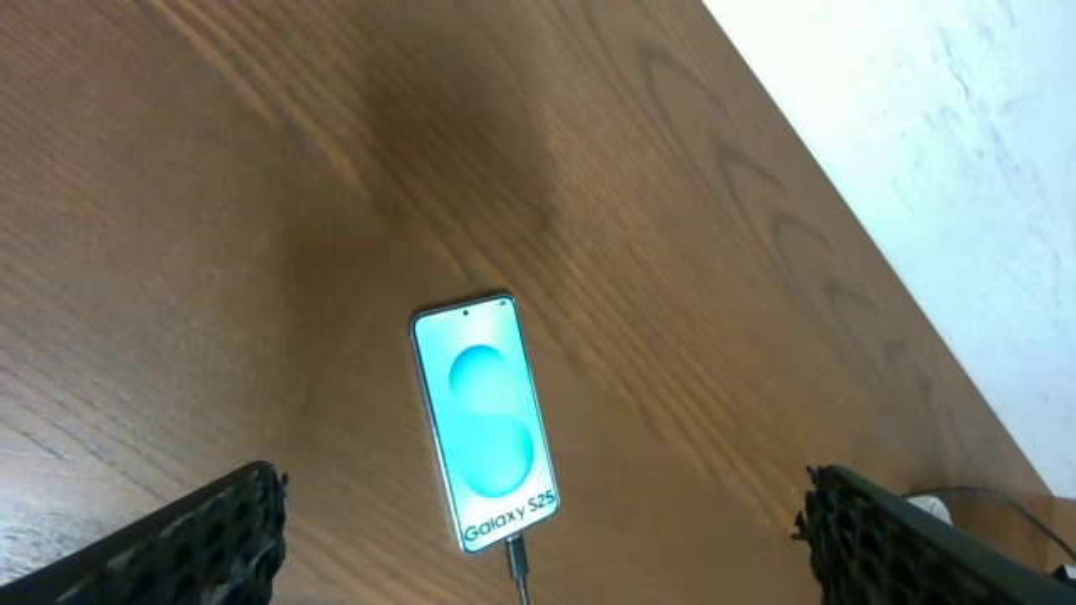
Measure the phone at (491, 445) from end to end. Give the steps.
Real size ≈ 14.5 cm
Edges: (460, 304), (511, 534)
Apparent size = √((511 - 460)² + (534 - 304)²) = 236 px
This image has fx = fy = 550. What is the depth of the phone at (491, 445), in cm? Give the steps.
Distance = focal length · real size / apparent size = 550 · 14.5 / 236 = 33.8 cm
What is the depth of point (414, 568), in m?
0.311
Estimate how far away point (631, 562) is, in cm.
39.5
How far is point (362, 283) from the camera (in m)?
0.307
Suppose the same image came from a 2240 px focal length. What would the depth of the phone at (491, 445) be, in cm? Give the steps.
Distance = focal length · real size / apparent size = 2240 · 14.5 / 236 = 137.6 cm
